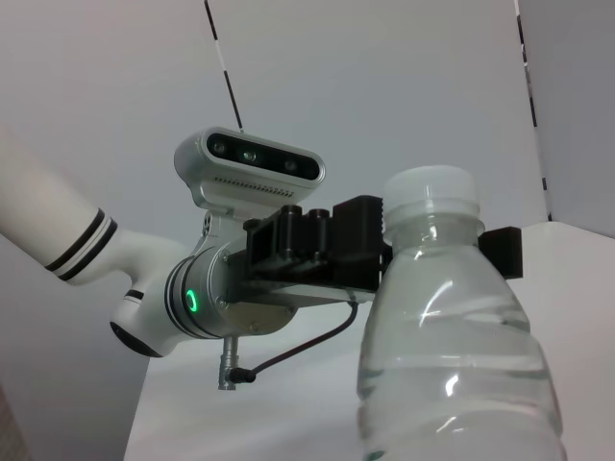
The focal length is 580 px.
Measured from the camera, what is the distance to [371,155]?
0.837 meters

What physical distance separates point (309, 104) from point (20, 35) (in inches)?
14.94

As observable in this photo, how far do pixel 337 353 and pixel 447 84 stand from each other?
0.425 m

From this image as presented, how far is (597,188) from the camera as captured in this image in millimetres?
759

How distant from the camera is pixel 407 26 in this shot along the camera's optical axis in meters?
0.802

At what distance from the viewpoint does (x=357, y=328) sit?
0.681 meters

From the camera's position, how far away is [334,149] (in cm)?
82.9

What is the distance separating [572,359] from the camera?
0.509 metres

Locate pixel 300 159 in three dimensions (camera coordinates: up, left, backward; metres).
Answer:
(0.046, 0.009, -0.373)

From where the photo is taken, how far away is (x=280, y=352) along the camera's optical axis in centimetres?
66.8

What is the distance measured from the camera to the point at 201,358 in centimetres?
71.1

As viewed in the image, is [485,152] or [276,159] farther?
[485,152]

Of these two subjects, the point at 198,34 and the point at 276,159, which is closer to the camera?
the point at 276,159

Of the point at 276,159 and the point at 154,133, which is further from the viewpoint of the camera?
the point at 154,133

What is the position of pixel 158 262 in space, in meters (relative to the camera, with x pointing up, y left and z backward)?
(-0.023, 0.117, -0.436)

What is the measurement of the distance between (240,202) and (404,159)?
0.500m

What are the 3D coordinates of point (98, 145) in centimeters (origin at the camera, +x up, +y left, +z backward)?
(11.6, 29.0, -78.8)

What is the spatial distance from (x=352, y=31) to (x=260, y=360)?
0.454 m

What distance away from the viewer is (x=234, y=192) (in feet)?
1.230

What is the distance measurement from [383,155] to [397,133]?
35 millimetres

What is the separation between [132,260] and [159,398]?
0.840ft
